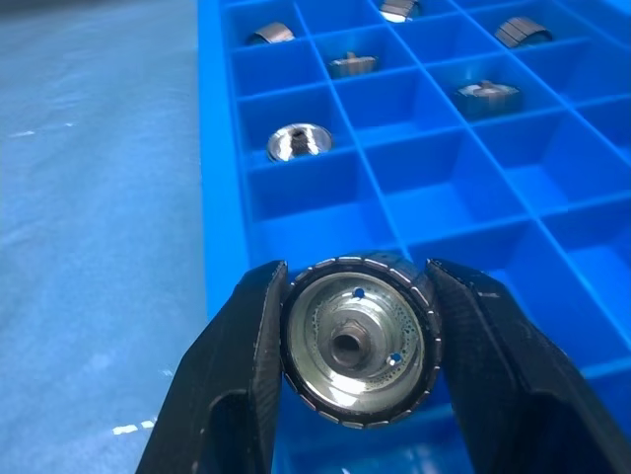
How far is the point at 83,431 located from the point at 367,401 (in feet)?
0.382

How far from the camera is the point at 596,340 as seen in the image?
0.118 metres

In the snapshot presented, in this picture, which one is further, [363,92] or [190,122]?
[190,122]

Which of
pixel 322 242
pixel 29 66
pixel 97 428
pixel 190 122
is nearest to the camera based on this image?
pixel 97 428

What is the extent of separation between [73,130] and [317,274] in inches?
10.16

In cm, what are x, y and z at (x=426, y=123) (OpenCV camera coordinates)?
(6.2, -6.5, 21.2)

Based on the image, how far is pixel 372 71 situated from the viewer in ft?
0.773

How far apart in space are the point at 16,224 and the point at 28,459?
0.133 metres

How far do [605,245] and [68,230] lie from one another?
10.29 inches

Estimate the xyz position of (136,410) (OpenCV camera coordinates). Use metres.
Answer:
(-0.067, 0.064, 0.143)

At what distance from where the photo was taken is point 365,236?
17.9cm

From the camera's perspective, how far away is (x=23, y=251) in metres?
0.200

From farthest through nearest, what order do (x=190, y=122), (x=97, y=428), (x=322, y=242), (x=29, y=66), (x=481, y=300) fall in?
(x=29, y=66) → (x=190, y=122) → (x=322, y=242) → (x=97, y=428) → (x=481, y=300)

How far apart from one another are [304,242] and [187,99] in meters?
0.166

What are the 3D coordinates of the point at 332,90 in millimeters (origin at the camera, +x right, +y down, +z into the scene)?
(9, -79, 199)

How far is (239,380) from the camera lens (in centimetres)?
6.2

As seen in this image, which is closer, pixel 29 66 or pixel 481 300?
pixel 481 300

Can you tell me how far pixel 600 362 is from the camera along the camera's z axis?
11.7cm

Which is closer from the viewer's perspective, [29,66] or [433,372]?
[433,372]

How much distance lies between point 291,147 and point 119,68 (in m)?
0.222

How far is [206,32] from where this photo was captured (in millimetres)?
217

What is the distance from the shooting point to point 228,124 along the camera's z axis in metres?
0.158

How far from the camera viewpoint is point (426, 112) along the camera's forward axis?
0.210m
